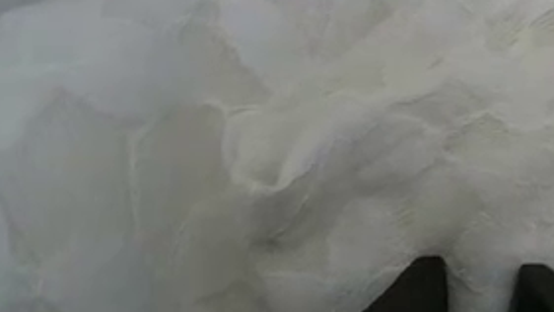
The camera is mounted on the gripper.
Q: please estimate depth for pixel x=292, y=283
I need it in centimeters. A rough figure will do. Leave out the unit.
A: 11
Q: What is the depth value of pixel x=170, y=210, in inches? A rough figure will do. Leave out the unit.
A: 4
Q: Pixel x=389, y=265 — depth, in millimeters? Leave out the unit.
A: 107
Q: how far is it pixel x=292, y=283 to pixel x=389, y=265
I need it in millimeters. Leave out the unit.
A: 16
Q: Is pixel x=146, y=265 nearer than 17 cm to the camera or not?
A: Yes.
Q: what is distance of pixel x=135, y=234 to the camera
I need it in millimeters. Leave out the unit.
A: 108
